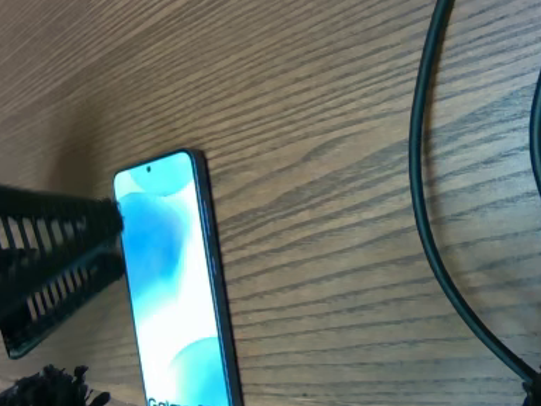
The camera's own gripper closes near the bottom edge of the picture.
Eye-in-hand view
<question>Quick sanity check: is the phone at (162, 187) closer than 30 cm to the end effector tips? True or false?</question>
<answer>true</answer>
